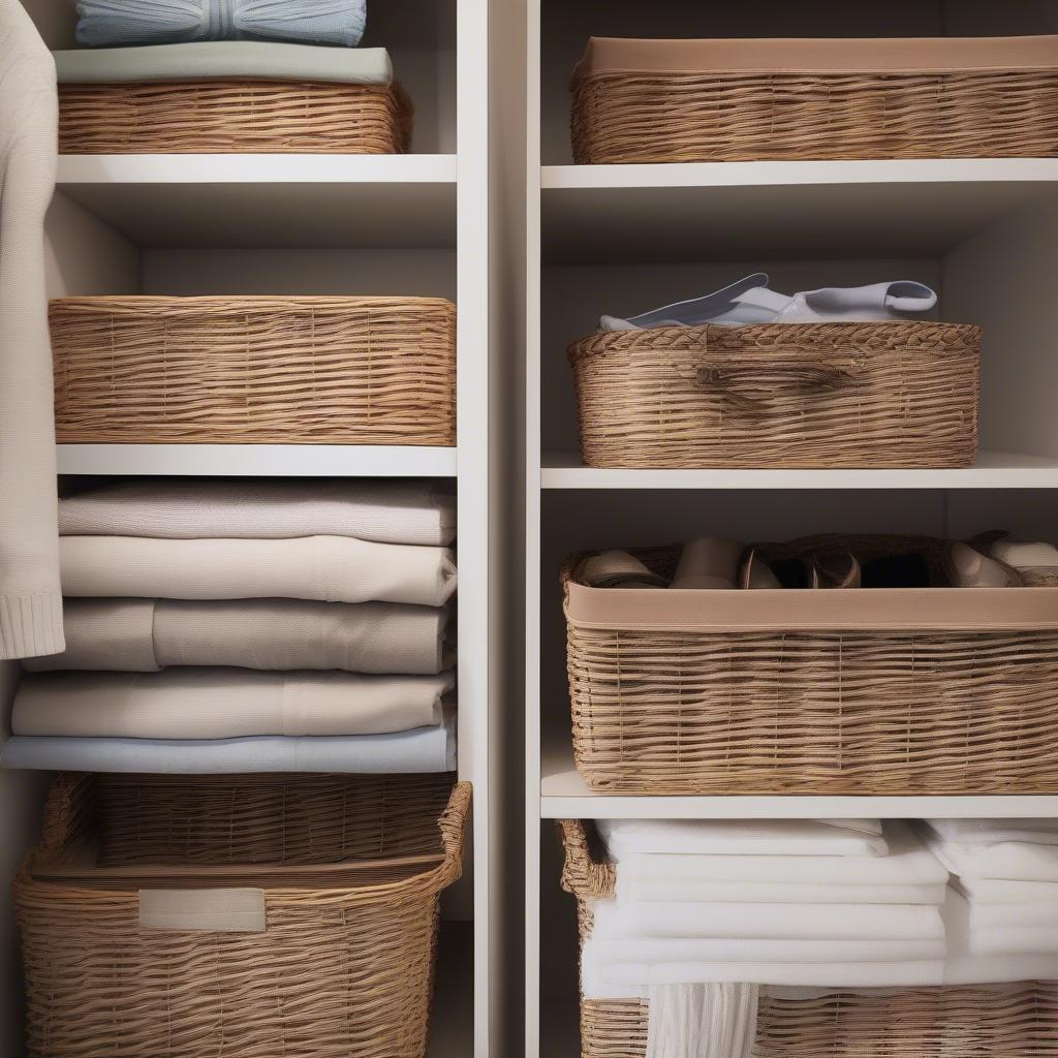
longest dimension the wicker basket at <779, 395>
A. 1.6 metres B. 0.9 metres C. 0.3 metres D. 0.6 metres
Answer: C
How long is the folded beige linen at <224, 704> physically?
A. 0.2 metres B. 0.4 metres
Answer: B
Longest side of the woven rattan basket at <254, 370> — how long?
A. 1.5 metres B. 0.9 metres C. 0.6 metres D. 0.3 metres
Answer: D
Give me the range from the camera to the wicker basket at <779, 395>.
A. 1.3 metres B. 2.7 metres C. 0.6 metres D. 0.3 metres
Answer: A
